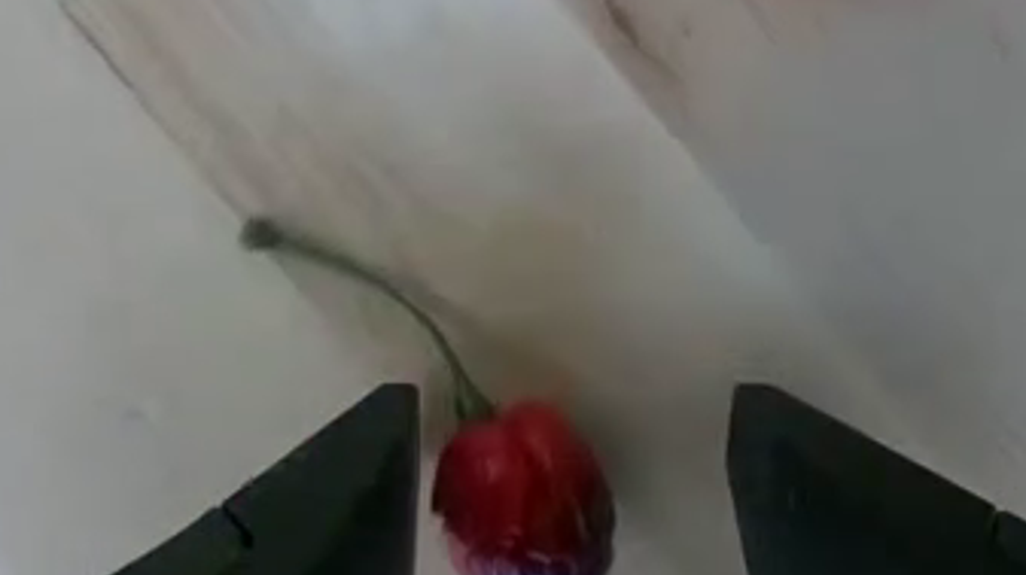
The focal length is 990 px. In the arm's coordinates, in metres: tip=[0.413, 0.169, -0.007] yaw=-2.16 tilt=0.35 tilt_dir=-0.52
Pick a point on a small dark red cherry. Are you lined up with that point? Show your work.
Small dark red cherry: pixel (519, 512)
Spot straight below the gripper: (595, 435)
Gap right in the image ≈ -0.008 m
Gap up in the image ≈ -0.006 m
Image right, in the arm's axes = (cos(yaw), sin(yaw)) = (cos(-2.16), sin(-2.16)) = (-0.556, -0.831)
Image up, in the arm's axes = (-sin(yaw), cos(yaw)) = (0.831, -0.556)
Move = gap right * image right + gap up * image up = -0.008 * (-0.556, -0.831) + (-0.006) * (0.831, -0.556) = (-0.001, 0.010) m
Target = tip + move = (0.413, 0.169) + (-0.001, 0.010) = (0.412, 0.179) m
Length of the move = sqrt((-0.001)^2 + 0.010^2) = 0.010 m
Lined up (within 0.02 m)? 0.010 < 0.02, so yes
